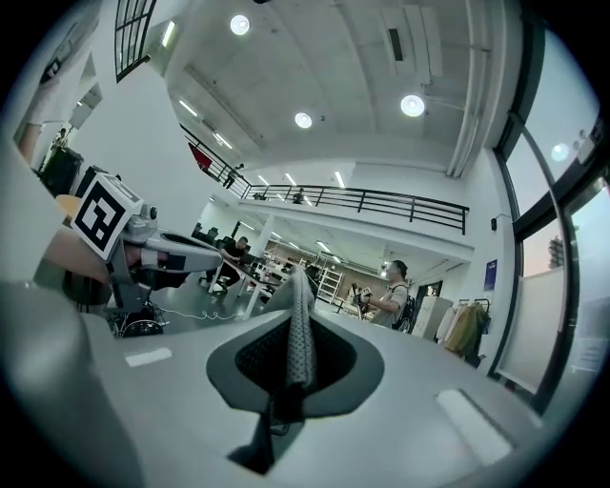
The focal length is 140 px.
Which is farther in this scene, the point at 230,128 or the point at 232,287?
the point at 230,128

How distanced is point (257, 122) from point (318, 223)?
16.941ft

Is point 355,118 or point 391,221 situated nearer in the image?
point 391,221

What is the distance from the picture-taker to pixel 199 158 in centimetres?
407.5

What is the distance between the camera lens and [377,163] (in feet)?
11.806

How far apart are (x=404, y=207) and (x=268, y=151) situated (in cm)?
634.6

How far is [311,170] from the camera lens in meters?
5.945

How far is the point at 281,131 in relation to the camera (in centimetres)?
497.3

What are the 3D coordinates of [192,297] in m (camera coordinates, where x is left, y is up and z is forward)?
(1.718, -0.877, 1.783)

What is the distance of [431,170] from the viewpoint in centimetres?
278.5

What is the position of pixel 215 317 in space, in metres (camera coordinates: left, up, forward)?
(1.209, -1.057, 1.643)

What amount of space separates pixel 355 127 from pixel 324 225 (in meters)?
3.463

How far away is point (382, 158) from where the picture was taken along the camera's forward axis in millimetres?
3417

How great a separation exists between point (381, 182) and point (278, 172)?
208.14 inches

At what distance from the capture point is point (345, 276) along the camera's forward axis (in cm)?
677.1

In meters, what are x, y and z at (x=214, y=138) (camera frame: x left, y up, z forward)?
(4.801, 5.483, 6.009)

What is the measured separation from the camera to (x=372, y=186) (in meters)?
3.466

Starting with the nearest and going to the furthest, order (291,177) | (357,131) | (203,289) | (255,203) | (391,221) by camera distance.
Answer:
(203,289) < (391,221) < (357,131) < (255,203) < (291,177)

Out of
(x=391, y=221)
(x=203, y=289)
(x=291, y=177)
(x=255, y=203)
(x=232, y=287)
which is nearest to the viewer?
(x=203, y=289)

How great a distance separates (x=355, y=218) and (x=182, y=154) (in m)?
4.192

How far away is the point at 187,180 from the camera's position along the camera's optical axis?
2742 mm

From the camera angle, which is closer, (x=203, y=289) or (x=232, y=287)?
(x=203, y=289)

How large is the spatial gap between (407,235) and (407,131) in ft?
10.349
